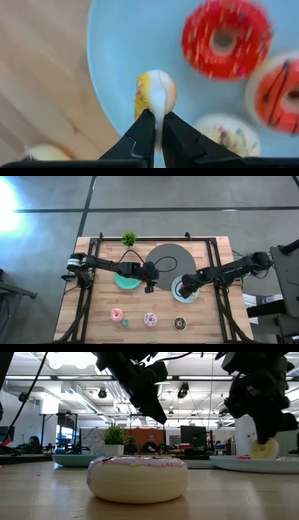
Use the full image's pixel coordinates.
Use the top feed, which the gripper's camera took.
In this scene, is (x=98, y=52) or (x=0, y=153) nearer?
(x=98, y=52)

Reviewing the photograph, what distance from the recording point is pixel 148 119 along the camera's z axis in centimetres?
9.0

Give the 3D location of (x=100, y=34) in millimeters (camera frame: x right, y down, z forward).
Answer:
(-37, -37, 149)

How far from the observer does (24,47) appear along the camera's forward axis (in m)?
0.20

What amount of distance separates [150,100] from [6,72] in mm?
201

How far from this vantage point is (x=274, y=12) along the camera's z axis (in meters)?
0.12

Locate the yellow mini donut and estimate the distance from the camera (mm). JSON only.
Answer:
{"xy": [154, 94], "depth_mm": 104}

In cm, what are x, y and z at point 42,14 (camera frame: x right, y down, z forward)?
(-9.8, -6.3, 17.7)

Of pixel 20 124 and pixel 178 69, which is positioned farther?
pixel 20 124

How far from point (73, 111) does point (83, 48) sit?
0.221 ft

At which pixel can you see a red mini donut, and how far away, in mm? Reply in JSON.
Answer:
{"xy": [227, 36], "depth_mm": 116}

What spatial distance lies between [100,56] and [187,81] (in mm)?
70

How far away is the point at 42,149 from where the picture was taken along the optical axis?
0.21 metres

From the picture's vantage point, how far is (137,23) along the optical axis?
14.7 cm

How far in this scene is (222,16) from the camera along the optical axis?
10.9 cm

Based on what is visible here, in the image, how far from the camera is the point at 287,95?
11.1 centimetres

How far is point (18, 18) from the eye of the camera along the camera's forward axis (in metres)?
0.19

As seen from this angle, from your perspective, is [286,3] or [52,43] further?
[52,43]

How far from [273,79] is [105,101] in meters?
0.12
